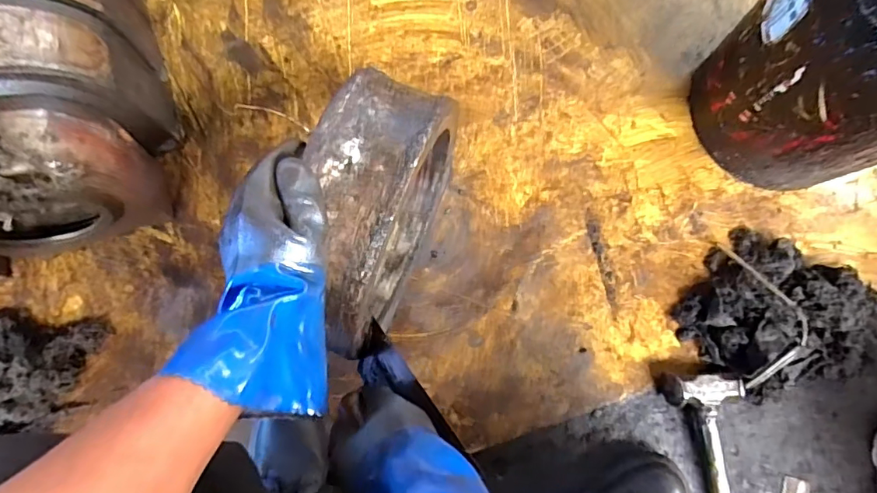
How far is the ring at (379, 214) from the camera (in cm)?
52.9
